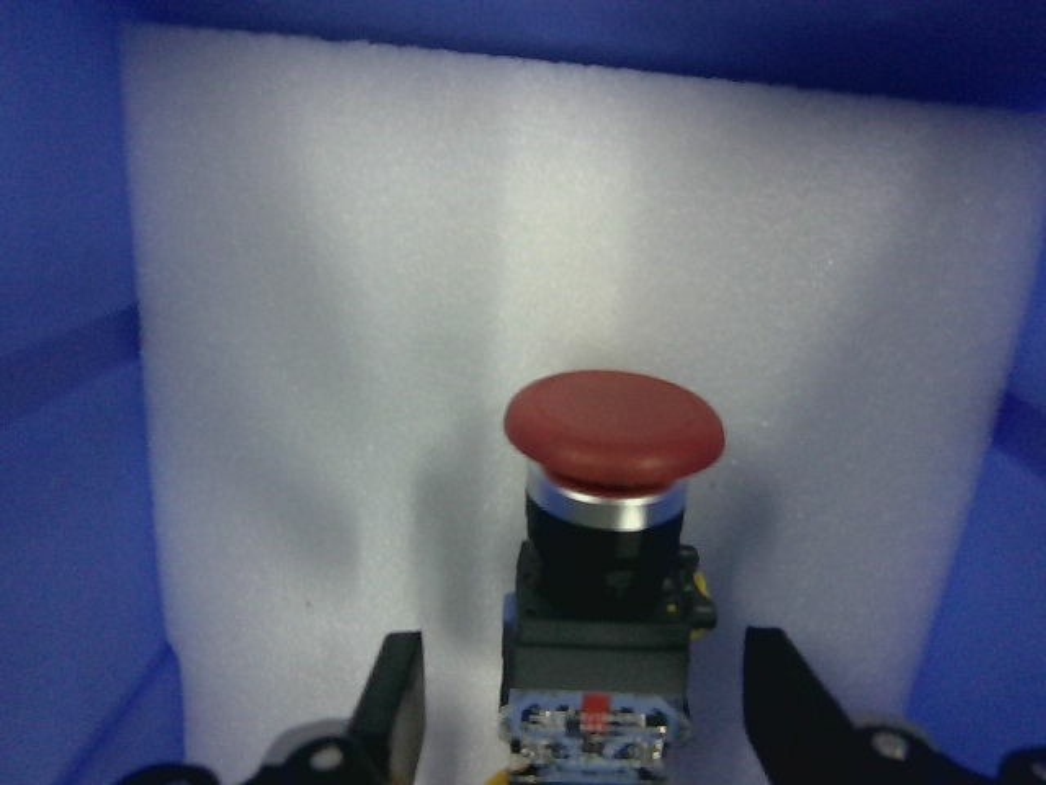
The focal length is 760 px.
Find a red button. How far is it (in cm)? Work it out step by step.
Position in the image: (608, 432)
Opposite edges: (507, 431), (723, 431)
Apparent size = 723 − 507 = 216 px
True size ≈ 3.8 cm
Depth = focal length × true size ÷ apparent size = 760 × 3.8 ÷ 216 = 13.4 cm
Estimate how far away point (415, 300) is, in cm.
15.3
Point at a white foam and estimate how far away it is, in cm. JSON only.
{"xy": [389, 236], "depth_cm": 14.9}
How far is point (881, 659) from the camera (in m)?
0.172
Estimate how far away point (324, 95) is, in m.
0.142
